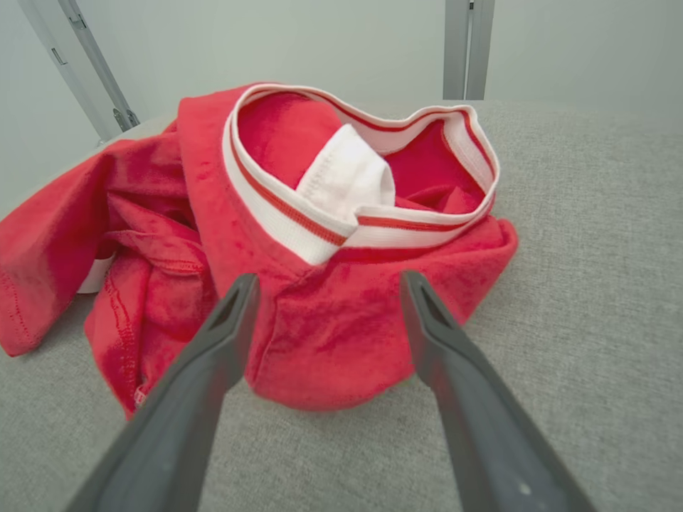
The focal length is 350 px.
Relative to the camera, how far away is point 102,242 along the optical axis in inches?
7.39

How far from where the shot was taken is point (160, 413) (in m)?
0.062

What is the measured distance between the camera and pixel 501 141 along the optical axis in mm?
279

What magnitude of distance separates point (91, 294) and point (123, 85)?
1112mm

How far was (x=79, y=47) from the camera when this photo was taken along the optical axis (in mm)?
929

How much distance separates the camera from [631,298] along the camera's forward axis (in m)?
0.164

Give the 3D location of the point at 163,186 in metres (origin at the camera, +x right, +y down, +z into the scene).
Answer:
(-0.089, -0.034, 0.169)

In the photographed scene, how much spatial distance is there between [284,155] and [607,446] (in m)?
0.158

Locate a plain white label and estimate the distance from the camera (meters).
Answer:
(349, 175), 0.137 meters

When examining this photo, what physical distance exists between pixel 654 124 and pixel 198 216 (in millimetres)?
340

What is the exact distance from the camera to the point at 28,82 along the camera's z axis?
2.309 ft

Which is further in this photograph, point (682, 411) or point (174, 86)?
point (174, 86)

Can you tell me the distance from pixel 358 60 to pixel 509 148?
0.534m

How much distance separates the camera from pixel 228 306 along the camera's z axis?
93mm

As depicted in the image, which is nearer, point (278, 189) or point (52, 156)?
point (278, 189)

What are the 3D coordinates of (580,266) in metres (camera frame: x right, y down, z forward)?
(0.118, 0.005, 0.181)

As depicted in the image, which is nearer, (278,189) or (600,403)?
(278,189)

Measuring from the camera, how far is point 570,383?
0.468ft
